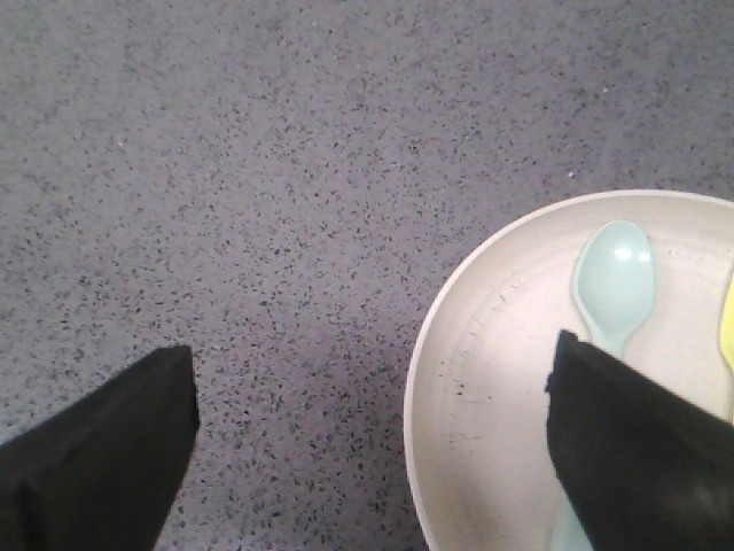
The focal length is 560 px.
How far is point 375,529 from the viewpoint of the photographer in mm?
220

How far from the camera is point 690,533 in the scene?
0.229 feet

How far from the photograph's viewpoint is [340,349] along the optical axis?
0.255 m

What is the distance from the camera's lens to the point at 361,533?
220 mm

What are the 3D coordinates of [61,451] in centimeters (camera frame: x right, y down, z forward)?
(-3.7, 2.4, 6.9)

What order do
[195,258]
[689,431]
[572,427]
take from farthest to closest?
[195,258], [572,427], [689,431]

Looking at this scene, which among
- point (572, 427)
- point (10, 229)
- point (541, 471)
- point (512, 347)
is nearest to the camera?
point (572, 427)

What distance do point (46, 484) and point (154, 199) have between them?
0.848ft

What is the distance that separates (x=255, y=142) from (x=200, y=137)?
0.033 meters

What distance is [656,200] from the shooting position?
0.814ft

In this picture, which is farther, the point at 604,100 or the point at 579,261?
the point at 604,100

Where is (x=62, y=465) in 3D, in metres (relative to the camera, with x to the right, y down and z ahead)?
(-0.036, 0.026, 0.068)

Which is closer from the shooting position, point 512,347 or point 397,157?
point 512,347

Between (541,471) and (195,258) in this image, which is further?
(195,258)

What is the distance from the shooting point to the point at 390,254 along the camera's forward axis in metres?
0.275

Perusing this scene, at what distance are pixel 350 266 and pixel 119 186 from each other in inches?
5.52

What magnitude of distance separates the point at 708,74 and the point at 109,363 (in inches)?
13.30

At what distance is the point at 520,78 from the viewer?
0.316m

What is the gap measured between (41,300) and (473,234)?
0.712 ft

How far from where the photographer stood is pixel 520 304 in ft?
0.834

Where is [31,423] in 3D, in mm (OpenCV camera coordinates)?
(-150, 77, 253)

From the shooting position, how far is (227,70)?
34.5 centimetres
